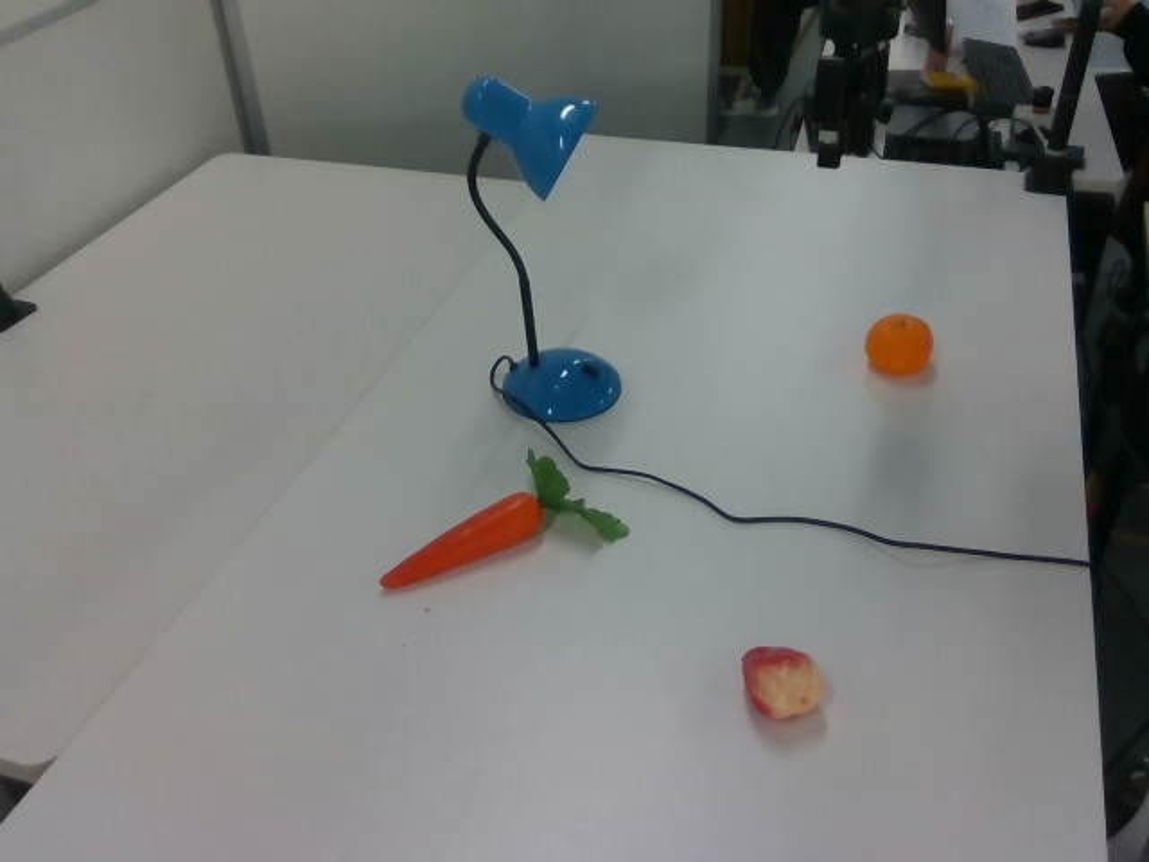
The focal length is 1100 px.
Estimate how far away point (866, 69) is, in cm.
103.0
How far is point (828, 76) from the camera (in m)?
1.00
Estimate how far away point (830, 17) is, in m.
1.01
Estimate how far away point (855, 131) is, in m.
1.12
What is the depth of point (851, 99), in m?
1.03
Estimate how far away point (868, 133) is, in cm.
111.4
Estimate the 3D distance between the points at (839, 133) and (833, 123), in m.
0.03
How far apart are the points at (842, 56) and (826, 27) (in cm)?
3.1
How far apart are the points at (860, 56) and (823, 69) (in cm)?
5.4
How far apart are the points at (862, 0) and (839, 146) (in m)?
0.13
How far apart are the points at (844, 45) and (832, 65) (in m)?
0.03
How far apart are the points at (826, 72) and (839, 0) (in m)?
0.07
